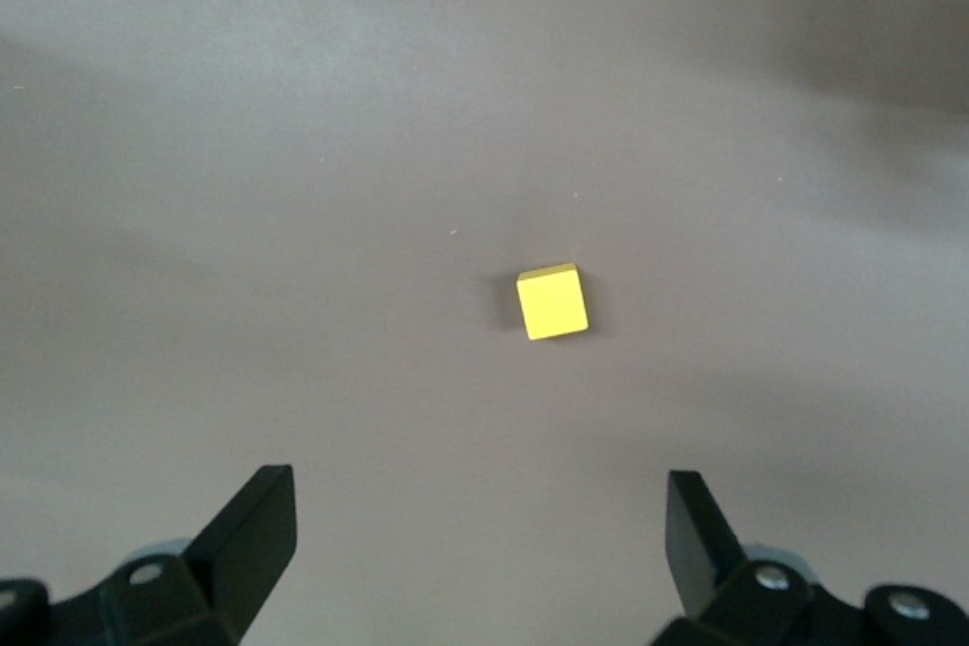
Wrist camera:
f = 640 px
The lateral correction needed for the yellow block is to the right.
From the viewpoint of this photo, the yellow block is 51.1cm away.
